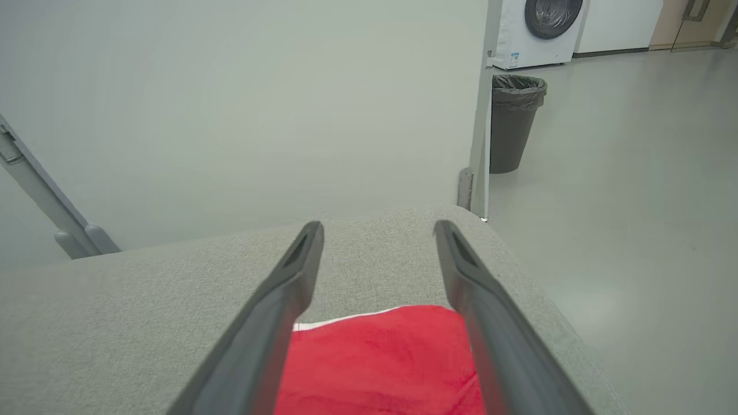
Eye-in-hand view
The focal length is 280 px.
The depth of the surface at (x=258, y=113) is 0.528 meters.
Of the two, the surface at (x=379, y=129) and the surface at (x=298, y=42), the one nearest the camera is the surface at (x=298, y=42).
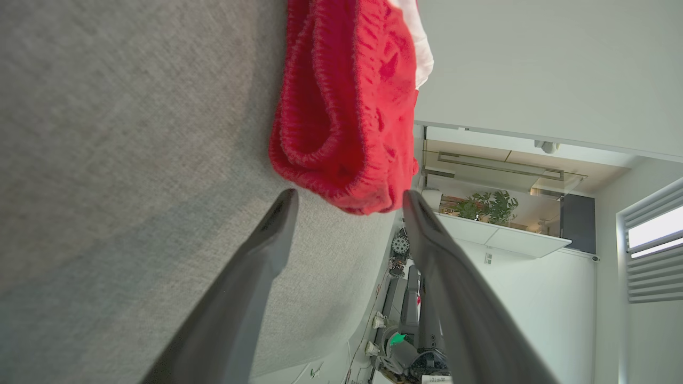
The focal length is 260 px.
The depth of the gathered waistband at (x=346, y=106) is 0.097 meters.
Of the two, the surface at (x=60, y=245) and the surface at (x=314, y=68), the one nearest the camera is the surface at (x=60, y=245).
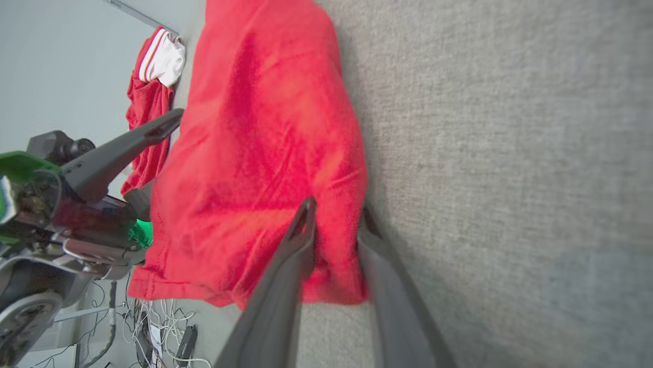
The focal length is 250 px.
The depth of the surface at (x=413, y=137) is 0.083 meters.
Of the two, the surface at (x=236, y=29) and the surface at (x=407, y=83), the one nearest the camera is the surface at (x=407, y=83).
